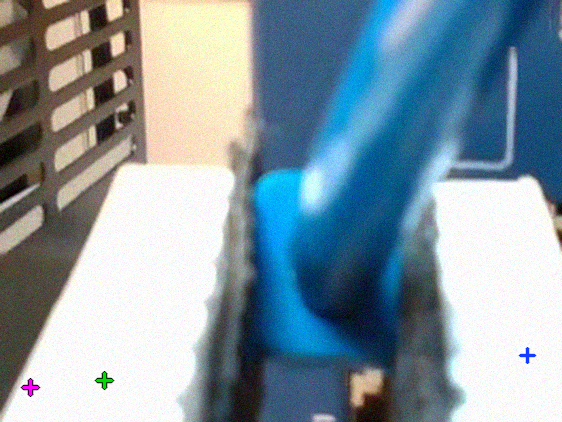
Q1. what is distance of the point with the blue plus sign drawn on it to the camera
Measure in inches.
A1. Roughly 3.2in from the viewpoint.

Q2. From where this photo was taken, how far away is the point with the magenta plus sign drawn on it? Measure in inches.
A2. I'd estimate 3.1in.

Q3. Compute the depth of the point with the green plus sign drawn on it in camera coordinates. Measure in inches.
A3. I'd estimate 3.1in.

